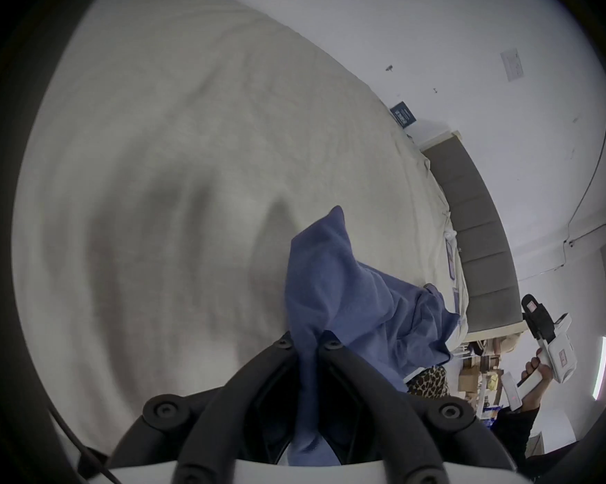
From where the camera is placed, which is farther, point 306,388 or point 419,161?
point 419,161

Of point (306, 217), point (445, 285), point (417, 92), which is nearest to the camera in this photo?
point (306, 217)

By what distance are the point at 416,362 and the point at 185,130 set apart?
41.8cm

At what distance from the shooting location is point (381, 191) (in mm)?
346

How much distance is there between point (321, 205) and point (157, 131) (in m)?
0.179

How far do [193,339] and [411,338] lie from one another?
0.293 meters

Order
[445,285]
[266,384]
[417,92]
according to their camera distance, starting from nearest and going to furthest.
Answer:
[266,384], [445,285], [417,92]

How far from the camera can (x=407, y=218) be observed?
41.1cm

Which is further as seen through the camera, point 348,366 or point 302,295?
point 302,295

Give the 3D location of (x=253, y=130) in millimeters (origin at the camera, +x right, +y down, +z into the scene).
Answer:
(-52, -114, 177)

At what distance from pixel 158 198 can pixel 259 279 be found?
0.095 meters

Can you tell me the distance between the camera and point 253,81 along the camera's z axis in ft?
0.645

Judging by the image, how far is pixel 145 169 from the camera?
0.104m

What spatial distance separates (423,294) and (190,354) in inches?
14.40

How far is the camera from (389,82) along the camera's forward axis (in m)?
0.755

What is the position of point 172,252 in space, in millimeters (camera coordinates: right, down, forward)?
(-84, 6, 109)

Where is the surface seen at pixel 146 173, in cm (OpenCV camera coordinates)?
(-11.1, -4.9, 10.4)

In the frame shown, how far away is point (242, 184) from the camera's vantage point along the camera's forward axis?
0.155 m

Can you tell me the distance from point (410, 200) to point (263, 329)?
0.503m

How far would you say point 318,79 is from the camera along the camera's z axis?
1.114ft

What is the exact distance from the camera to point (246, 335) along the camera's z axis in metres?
0.126

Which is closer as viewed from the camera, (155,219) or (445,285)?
(155,219)

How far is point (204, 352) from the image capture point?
0.339ft
